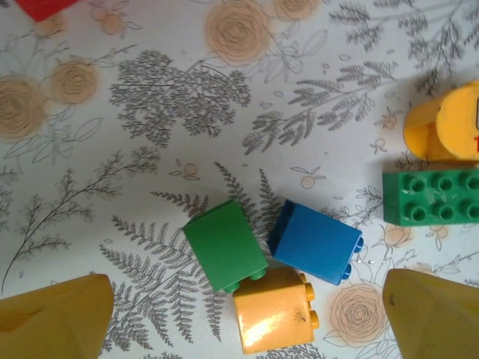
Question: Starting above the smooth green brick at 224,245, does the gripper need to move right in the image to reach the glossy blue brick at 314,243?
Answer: Yes

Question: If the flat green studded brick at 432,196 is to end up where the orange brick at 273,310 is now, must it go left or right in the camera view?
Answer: Left

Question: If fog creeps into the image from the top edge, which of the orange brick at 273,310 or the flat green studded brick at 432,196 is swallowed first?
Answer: The flat green studded brick

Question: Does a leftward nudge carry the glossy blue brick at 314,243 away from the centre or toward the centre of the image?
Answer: Toward the centre

